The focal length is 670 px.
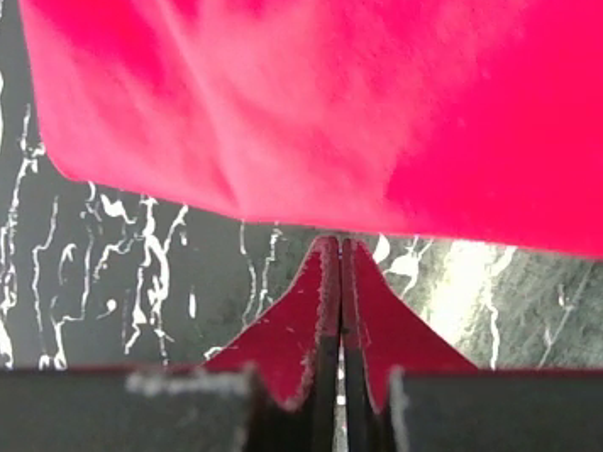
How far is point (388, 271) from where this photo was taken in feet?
0.390

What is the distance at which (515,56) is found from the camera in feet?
0.496

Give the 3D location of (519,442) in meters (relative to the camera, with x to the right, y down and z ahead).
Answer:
(0.011, 0.011, 0.033)

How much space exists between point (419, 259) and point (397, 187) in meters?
0.037

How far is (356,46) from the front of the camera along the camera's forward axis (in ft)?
0.562

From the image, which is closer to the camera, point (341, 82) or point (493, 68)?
point (493, 68)

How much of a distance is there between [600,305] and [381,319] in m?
0.099

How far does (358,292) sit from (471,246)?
9.6cm

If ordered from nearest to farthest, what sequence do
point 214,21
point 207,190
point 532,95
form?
1. point 532,95
2. point 214,21
3. point 207,190

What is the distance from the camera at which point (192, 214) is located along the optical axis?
0.269m

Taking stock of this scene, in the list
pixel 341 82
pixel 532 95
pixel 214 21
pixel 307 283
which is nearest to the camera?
pixel 307 283

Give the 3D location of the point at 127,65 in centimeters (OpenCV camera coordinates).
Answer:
(-6.0, -5.6, 22.9)

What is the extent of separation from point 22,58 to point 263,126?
0.624 feet

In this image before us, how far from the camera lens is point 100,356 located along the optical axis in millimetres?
336

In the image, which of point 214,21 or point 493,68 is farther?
point 214,21

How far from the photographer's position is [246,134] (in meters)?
0.203

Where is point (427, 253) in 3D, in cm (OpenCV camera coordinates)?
(3.9, 0.8, 20.2)

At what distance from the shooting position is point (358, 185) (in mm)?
182

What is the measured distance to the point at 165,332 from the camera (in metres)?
0.298

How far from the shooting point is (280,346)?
88mm

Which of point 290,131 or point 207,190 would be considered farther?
point 207,190

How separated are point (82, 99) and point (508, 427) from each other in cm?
23.6

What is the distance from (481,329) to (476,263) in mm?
20
